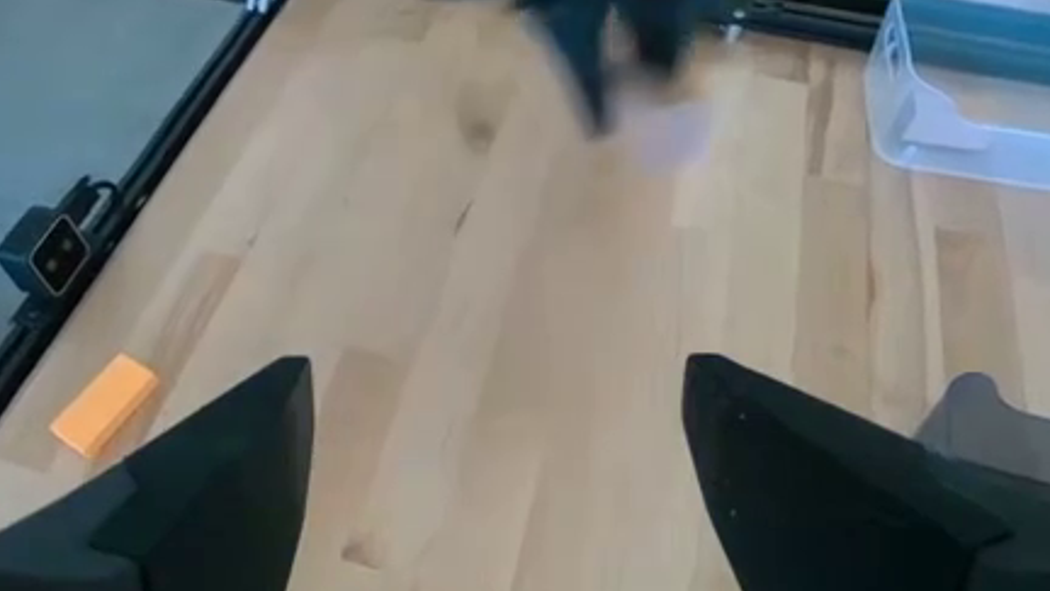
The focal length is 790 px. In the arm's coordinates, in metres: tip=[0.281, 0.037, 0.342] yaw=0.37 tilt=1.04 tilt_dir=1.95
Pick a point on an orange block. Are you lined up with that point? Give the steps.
Orange block: pixel (93, 414)
Going straight down, the gripper lands: below the image
Error right in the image ≈ -0.227 m
Error up in the image ≈ 0.176 m
Image right, in the arm's axes = (cos(yaw), sin(yaw)) = (cos(0.37), sin(0.37)) = (0.932, 0.362)
Image up, in the arm's axes = (-sin(yaw), cos(yaw)) = (-0.362, 0.932)
Move = error right * image right + error up * image up = -0.227 * (0.932, 0.362) + 0.176 * (-0.362, 0.932) = (-0.275, 0.082) m
Target = tip + move = (0.281, 0.037) + (-0.275, 0.082) = (0.006, 0.119) m
Distance to move = sqrt((-0.275)^2 + 0.082^2) = 0.287 m
Lined up (within 0.02 m)? 0.287 >= 0.02, so no
